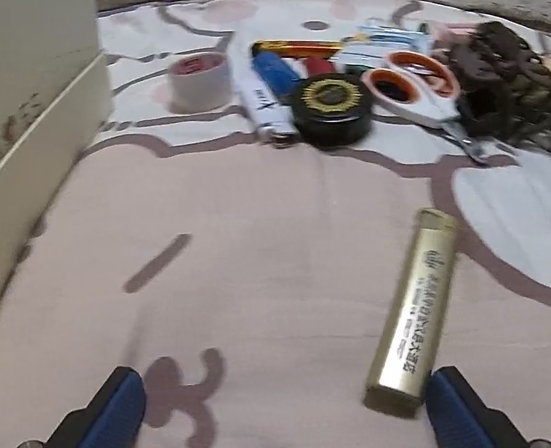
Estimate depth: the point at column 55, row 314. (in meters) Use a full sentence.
The distance between the camera and the point at column 55, row 314 comes out to 0.13 m.
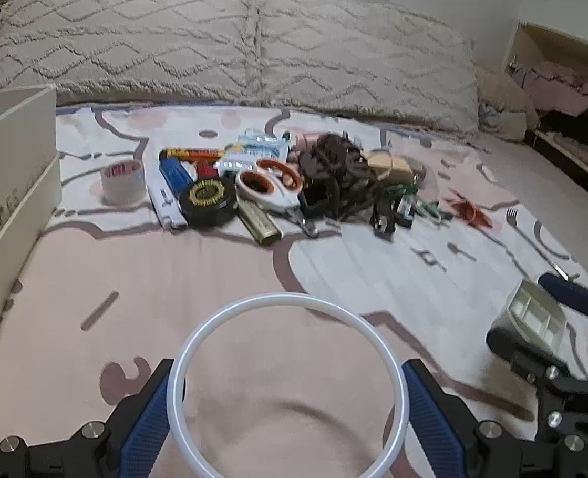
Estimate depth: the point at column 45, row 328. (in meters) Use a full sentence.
The distance between the camera and the point at column 45, row 328 comes out to 0.15 m.
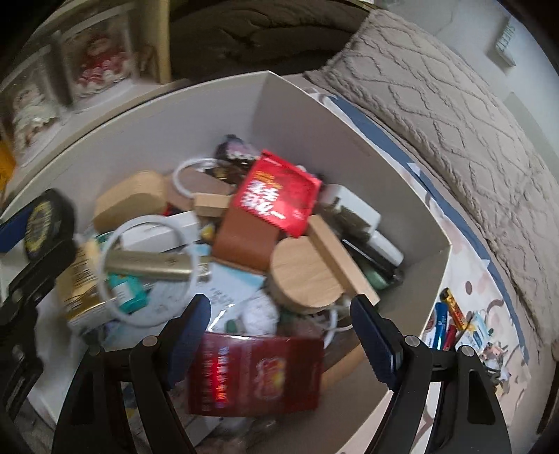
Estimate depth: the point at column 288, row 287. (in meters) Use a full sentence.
The distance between the camera and the point at column 288, row 287 comes out to 0.16 m.
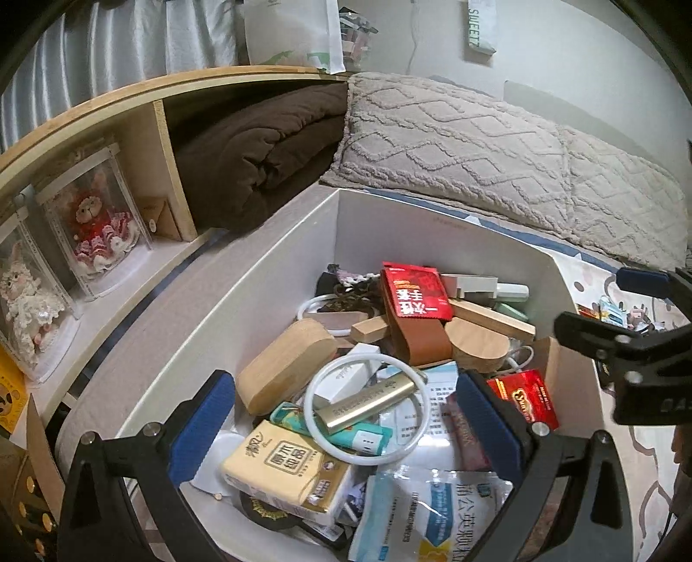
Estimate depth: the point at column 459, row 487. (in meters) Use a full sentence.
The distance between the camera and the point at column 459, row 487 comes out to 0.12 m.
